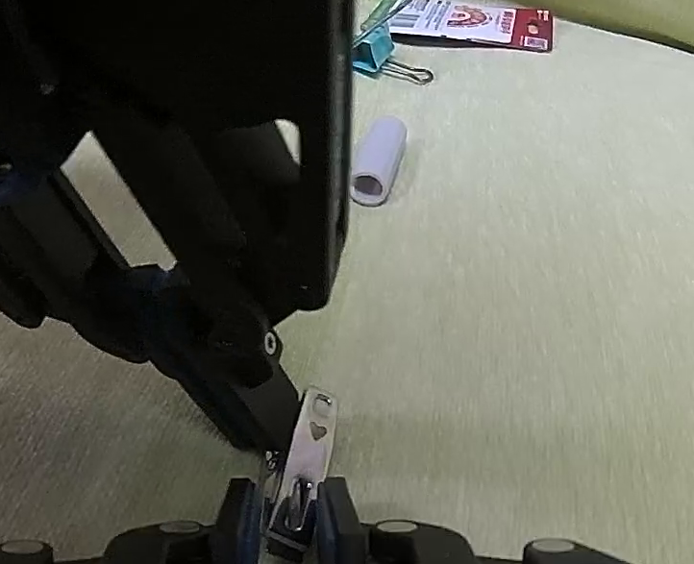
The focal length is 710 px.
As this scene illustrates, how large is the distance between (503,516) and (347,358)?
0.210ft

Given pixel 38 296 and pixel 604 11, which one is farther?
pixel 604 11

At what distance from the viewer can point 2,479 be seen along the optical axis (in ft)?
0.536

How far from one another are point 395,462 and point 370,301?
5.9 cm

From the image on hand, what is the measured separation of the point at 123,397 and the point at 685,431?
16.0 cm

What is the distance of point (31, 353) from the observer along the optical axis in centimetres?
19.4

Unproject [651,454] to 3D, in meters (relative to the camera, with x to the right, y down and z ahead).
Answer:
(0.087, 0.047, 0.190)

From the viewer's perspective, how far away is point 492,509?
0.570ft

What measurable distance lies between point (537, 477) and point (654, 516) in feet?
0.114

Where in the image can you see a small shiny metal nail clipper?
[304,464]

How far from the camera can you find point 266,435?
161 mm

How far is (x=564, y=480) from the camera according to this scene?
0.182m

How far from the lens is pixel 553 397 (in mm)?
202

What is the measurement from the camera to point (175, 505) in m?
0.162

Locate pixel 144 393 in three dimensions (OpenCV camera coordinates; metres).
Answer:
(-0.053, 0.029, 0.186)

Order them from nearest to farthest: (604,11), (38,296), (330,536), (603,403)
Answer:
(330,536)
(38,296)
(603,403)
(604,11)

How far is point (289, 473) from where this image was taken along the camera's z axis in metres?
0.153

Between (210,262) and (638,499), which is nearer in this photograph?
(210,262)
